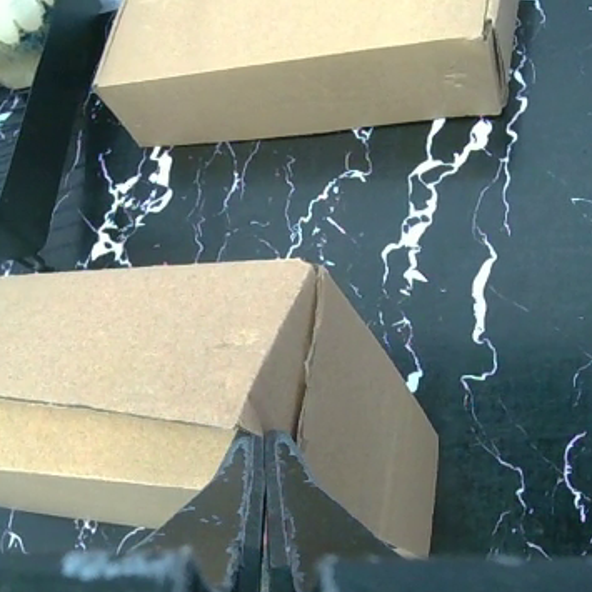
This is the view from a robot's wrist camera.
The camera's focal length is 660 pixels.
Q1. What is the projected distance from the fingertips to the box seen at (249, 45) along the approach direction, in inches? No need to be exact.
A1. 12 inches forward.

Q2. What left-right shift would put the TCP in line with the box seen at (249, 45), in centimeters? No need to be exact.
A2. That's 1 centimeter to the left.

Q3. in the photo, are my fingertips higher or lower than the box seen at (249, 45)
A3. The fingertips are lower in the photo.

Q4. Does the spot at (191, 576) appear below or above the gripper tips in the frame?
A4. In the frame, the spot at (191, 576) is below the gripper tips.

